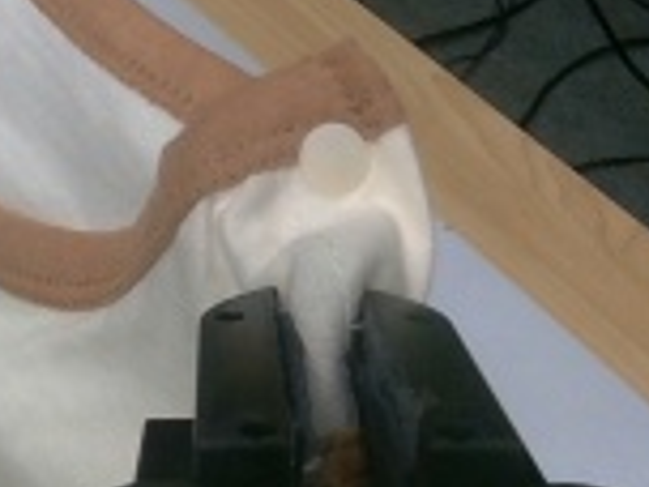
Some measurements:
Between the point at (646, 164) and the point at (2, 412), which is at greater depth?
point at (646, 164)

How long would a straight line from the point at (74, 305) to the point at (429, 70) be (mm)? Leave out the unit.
377

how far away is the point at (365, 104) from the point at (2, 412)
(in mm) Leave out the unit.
71

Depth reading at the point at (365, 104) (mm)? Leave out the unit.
115

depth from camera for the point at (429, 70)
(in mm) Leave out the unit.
489

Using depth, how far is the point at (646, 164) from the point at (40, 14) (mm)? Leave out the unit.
1443

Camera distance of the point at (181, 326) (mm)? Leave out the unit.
122

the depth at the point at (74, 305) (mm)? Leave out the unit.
136

